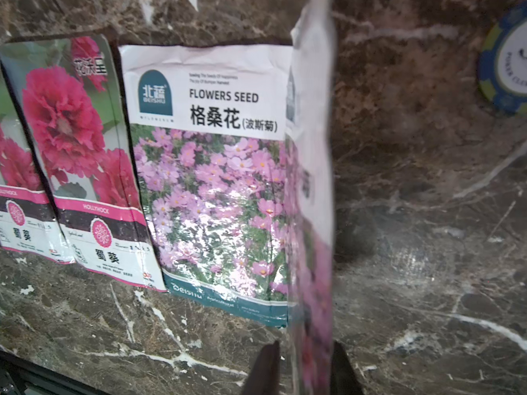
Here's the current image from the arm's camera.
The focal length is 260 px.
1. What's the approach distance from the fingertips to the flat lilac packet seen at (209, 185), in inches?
Ignoring sideways offset, the flat lilac packet seen at (209, 185) is ahead of the fingertips along the gripper's axis by 3.7 in.
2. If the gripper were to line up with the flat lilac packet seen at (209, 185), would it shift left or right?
Horizontally, the flat lilac packet seen at (209, 185) is offset from the gripper to the left.
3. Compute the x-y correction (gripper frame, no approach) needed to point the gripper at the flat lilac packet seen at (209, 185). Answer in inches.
To line the gripper up with the flat lilac packet seen at (209, 185) in its own frame, it should move 2.3 in to the left and 0.9 in up.
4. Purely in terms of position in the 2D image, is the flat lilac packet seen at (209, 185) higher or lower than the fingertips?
The flat lilac packet seen at (209, 185) is higher in the 2D image.
